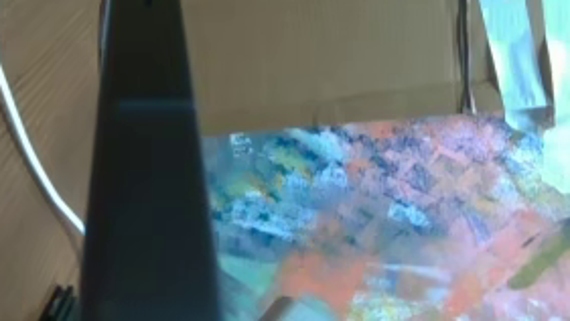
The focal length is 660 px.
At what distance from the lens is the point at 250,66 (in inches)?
37.47

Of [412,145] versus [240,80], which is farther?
[412,145]

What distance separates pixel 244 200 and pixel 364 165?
7.98 inches

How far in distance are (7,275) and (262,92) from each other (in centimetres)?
50.0

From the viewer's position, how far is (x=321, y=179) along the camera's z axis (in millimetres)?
1073

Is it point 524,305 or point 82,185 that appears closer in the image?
point 82,185

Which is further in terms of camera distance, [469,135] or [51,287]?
[469,135]

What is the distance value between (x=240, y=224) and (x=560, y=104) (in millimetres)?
506

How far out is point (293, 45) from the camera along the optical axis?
0.93 meters

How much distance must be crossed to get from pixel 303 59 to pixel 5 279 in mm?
525

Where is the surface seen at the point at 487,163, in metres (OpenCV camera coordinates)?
(0.286, 0.004, 1.029)

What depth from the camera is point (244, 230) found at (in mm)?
1143

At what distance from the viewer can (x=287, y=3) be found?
899mm

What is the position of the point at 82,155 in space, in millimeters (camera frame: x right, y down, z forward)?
(-237, -6, 744)

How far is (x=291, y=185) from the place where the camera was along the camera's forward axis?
1.09 meters

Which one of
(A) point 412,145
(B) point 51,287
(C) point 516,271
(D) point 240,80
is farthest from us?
(C) point 516,271

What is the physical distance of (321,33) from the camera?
918mm

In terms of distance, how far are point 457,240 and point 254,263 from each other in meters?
0.33

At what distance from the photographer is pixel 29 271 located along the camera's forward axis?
0.61 meters

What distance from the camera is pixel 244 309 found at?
123.9 centimetres

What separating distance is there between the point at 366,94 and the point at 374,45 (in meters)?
0.07

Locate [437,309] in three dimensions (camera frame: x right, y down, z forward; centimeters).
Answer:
(24.9, 25.2, 119.1)

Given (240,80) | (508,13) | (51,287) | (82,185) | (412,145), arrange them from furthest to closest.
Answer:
1. (412,145)
2. (240,80)
3. (508,13)
4. (82,185)
5. (51,287)
